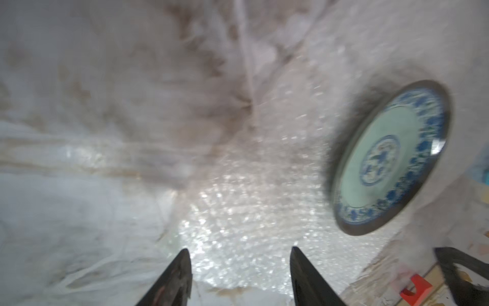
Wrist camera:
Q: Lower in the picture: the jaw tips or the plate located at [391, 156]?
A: the jaw tips
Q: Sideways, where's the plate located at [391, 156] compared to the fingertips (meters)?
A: 0.167 meters to the right
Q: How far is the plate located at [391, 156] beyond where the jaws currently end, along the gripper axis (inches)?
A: 4.2 inches
